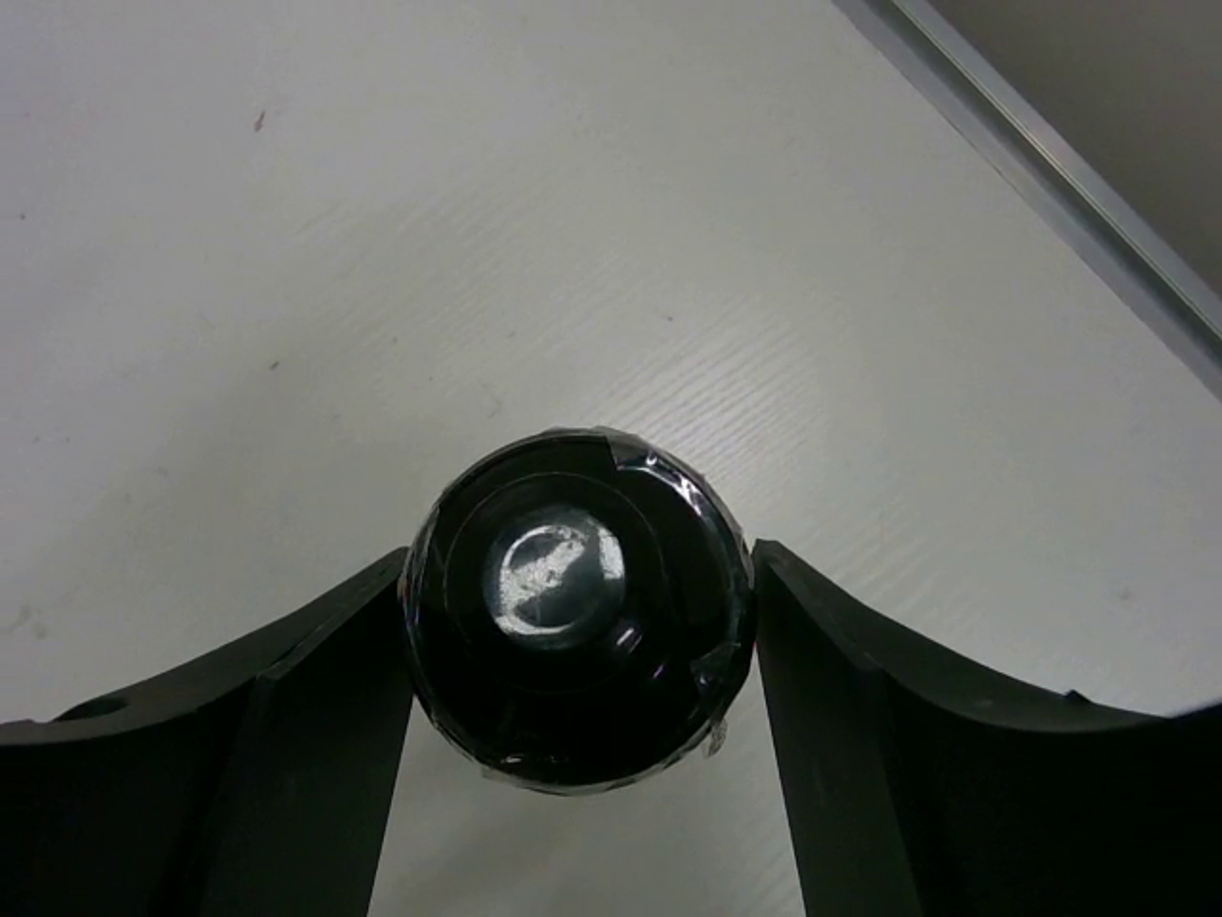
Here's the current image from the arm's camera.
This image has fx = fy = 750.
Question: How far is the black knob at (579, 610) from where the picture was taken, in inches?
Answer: The black knob at (579, 610) is at a depth of 4 inches.

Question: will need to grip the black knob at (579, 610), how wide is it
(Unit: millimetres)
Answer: From the image, the width of the black knob at (579, 610) is estimated at 53 millimetres.

